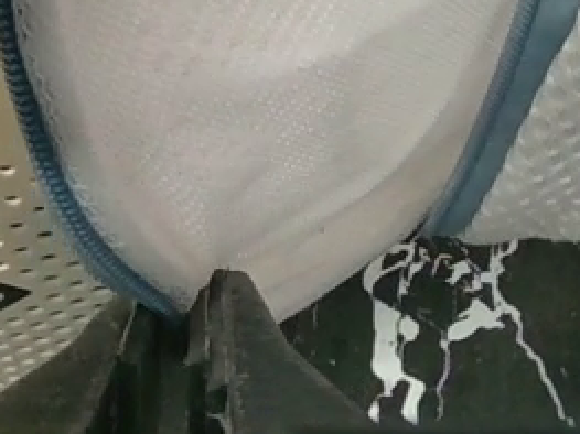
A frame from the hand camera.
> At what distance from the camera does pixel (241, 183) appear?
Looks like 5.6 inches.
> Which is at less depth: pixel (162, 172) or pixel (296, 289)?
Pixel (162, 172) is nearer the lens.
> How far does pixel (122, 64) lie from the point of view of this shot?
It's 4.8 inches away.
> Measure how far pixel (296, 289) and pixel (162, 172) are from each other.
Straight line: 1.6 inches.
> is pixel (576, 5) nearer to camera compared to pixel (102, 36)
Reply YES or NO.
NO
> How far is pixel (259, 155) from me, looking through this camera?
Roughly 5.6 inches.
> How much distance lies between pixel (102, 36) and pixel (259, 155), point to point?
~1.3 inches
